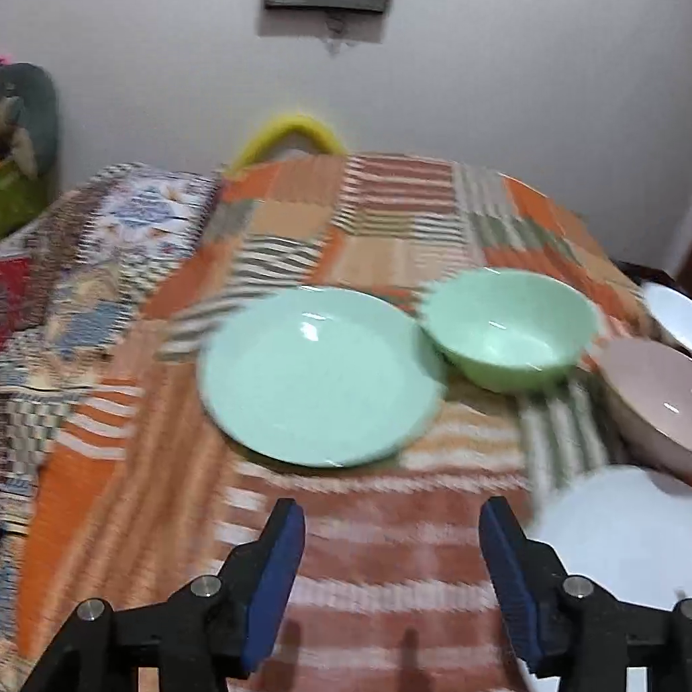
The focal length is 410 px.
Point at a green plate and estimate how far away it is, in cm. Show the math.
Location: (320, 384)
Edge pixels: (196, 374), (446, 381)
Size in the image = sqrt((446 - 196)**2 + (381 - 374)**2) = 250 px
Real size ~ 19.0 cm
Depth = focal length * real size / size in the image = 410 * 19.0 / 250 = 31.2 cm
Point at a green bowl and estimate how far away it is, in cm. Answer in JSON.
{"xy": [511, 337], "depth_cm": 36.6}
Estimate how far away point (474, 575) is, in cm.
22.3
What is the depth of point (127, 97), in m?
0.885
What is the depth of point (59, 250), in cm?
49.5
